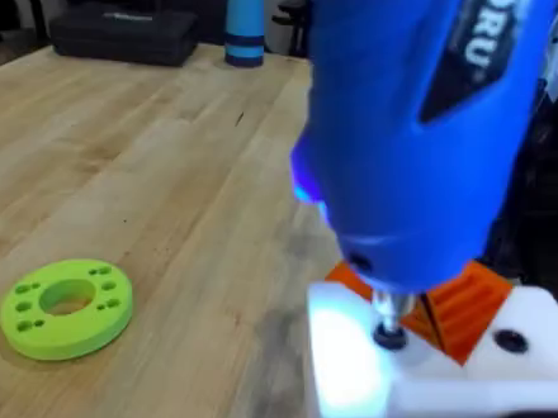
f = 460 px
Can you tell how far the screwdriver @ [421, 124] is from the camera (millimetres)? It's about 77 mm away.
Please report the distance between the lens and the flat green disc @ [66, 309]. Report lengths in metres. About 0.351 m from the camera.
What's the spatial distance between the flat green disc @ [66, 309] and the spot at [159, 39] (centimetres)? Approximately 58.7 cm.
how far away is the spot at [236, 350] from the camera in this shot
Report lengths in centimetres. 33.6 cm, roughly.
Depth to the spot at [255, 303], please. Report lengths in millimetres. It's 375 mm away.
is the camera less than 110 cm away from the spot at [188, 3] no
